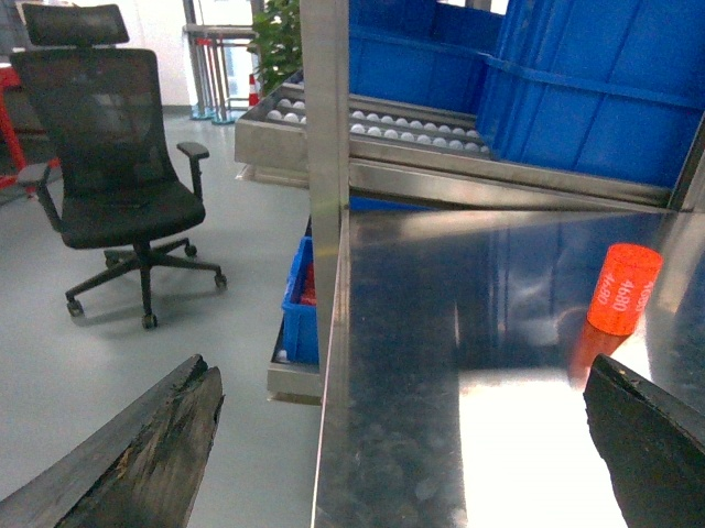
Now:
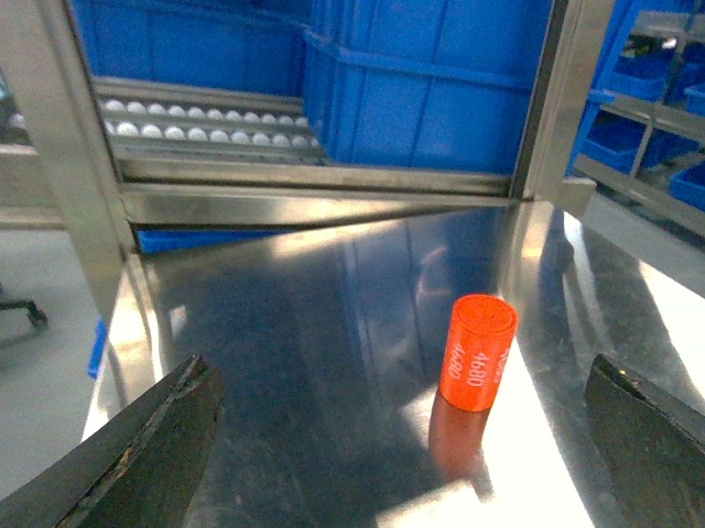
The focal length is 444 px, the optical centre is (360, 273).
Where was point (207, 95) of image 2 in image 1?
[397, 107]
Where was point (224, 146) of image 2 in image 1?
[412, 144]
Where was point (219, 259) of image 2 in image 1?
[411, 219]
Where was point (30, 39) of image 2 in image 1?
[325, 52]
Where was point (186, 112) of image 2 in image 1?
[380, 119]
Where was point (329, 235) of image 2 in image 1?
[494, 215]
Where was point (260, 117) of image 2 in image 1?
[437, 126]
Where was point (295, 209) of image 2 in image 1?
[471, 192]
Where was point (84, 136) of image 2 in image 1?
[337, 119]
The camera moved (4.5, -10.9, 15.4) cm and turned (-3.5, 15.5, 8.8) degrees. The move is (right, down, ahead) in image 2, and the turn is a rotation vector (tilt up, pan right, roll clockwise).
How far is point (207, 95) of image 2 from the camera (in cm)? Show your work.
In image 1: (397, 107)
Lens distortion: small
Without the rotation = (397, 107) rotated by (3.5, -15.5, -8.8) degrees = (246, 77)
Shift in x = 246 − 207 = 39 px
Pixels from centre = 246 − 360 = -114 px
Depth = (focal length × move right − pixels from centre × move ahead) / shift = (444 × 4.5 − (-114) × 15.4) / 39 = (1998 − (-1755.6)) / 39 = 3753.6 / 39 = 96.2 cm
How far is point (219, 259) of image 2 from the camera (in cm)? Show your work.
In image 1: (411, 219)
Lens distortion: small
Without the rotation = (411, 219) rotated by (3.5, -15.5, -8.8) degrees = (279, 193)
Shift in y = 193 − 259 = -66 px
Pixels from centre = 193 − 273 = -80 px
Depth = (focal length × move down − pixels from centre × move ahead) / shift = (444 × (-10.9) − (-80) × 15.4) / (-66) = (-4839.6 − (-1232)) / (-66) = -3607.6 / (-66) = 54.7 cm
